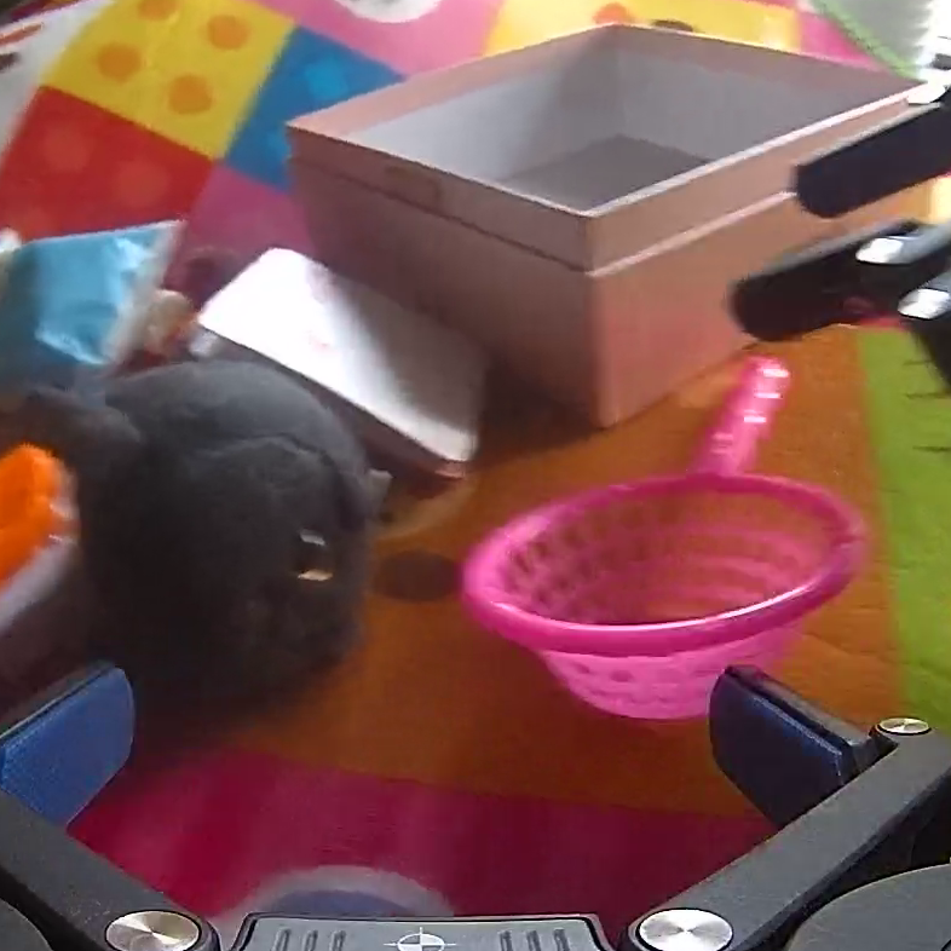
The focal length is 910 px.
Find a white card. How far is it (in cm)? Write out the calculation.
Position in the image: (344, 356)
Endpoints: (224, 287), (479, 434)
Apparent size = √((479 − 224)² + (434 − 287)²) = 294 px
Actual size ≈ 8.6 cm
Depth = focal length × actual size ÷ apparent size = 910 × 8.6 ÷ 294 = 26.6 cm
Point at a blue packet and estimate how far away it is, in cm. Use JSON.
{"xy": [78, 307], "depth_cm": 31.7}
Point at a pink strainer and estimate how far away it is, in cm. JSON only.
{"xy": [658, 598], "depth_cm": 20.6}
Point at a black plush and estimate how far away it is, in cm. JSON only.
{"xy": [223, 525], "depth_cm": 17.5}
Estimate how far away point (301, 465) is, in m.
0.187
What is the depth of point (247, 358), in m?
0.239
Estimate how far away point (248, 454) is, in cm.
18.2
